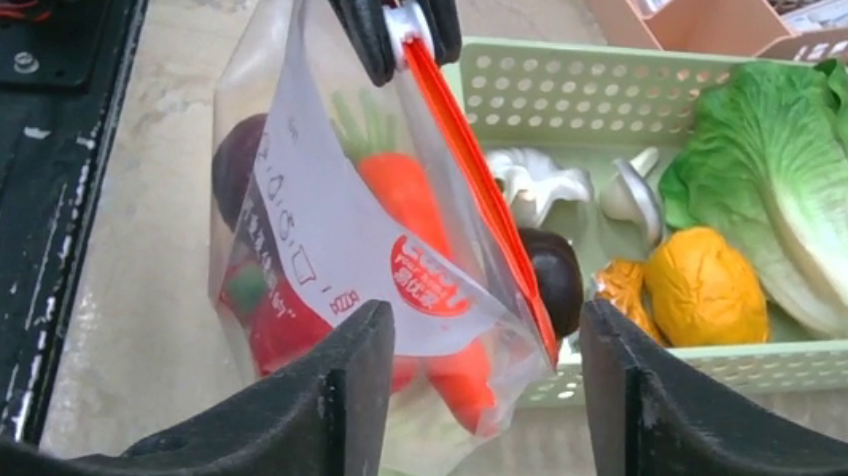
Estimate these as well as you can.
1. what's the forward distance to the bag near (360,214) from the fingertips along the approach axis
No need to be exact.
37 millimeters more.
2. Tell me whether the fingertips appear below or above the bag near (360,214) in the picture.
In the picture, the fingertips are below the bag near (360,214).
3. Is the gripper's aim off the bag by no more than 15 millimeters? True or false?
False
